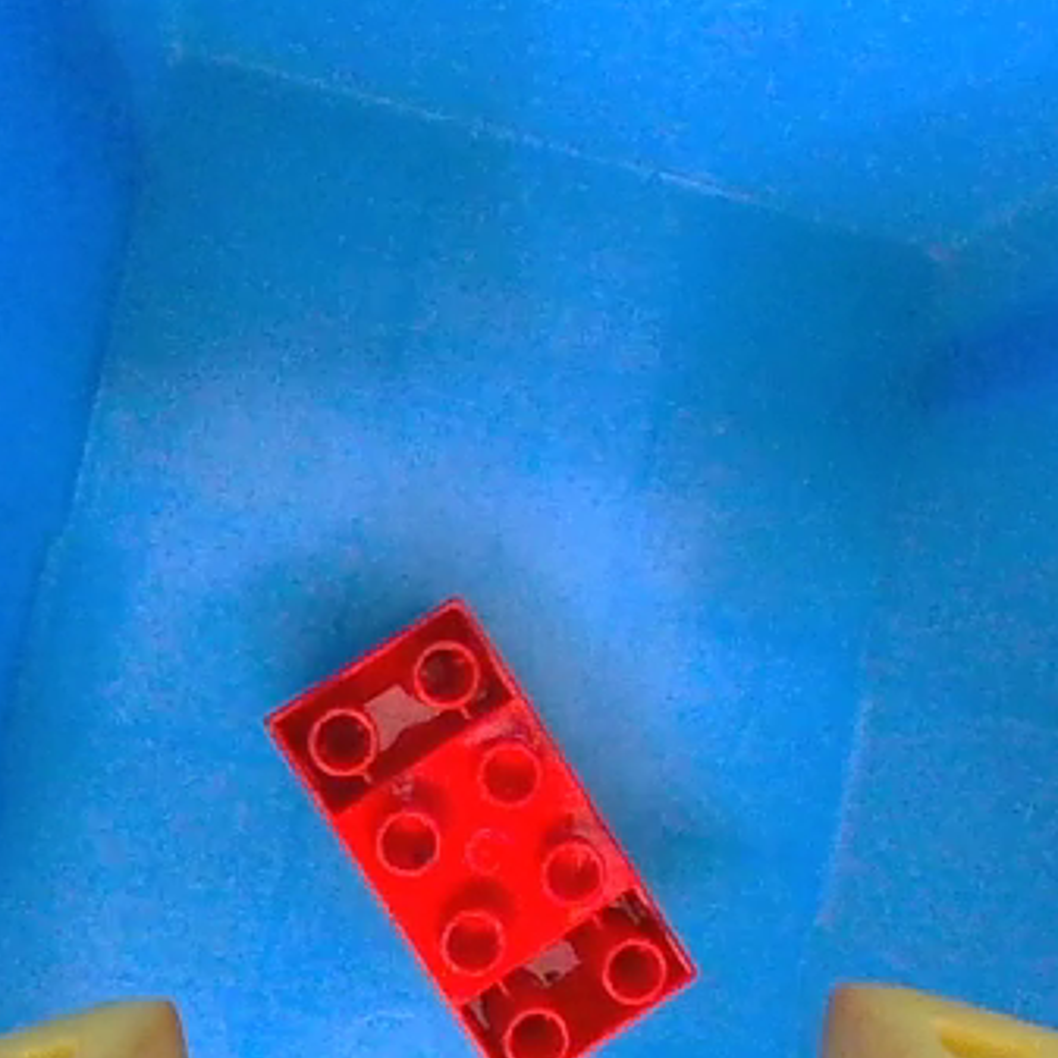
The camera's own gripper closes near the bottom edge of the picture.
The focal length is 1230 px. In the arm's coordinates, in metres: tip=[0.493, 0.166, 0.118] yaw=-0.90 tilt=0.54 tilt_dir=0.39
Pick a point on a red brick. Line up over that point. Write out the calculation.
Red brick: pixel (485, 893)
Spot straight below the gripper: (418, 891)
Gap right in the picture ≈ 0.009 m
Gap up in the picture ≈ -0.001 m
Picture right, in the arm's axes = (cos(yaw), sin(yaw)) = (cos(-0.90), sin(-0.90)) = (0.622, -0.783)
Picture up, in the arm's axes = (-sin(yaw), cos(yaw)) = (0.783, 0.622)
Move = gap right × picture right + gap up × picture up = 0.009 × (0.622, -0.783) + (-0.001) × (0.783, 0.622) = (0.005, -0.008) m
New position = tip + move = (0.493, 0.166) + (0.005, -0.008) = (0.498, 0.158) m
Distance to move = √(0.005² + (-0.008)²) = 0.009 m
Lined up before moving (within 0.02 m)? 0.009 < 0.02, so yes
